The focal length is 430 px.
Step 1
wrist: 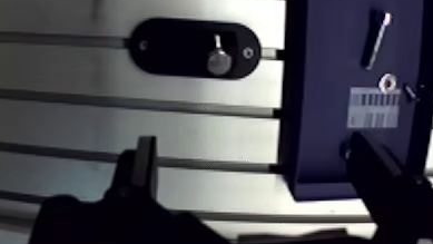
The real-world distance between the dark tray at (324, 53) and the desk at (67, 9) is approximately 213 mm.
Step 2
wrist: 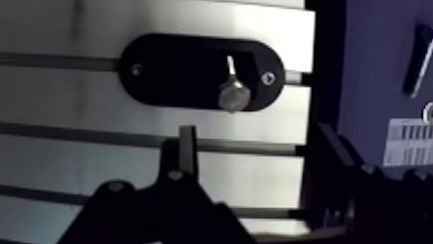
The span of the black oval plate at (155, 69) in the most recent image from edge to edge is 45 mm.
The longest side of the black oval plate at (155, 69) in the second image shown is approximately 108 mm.
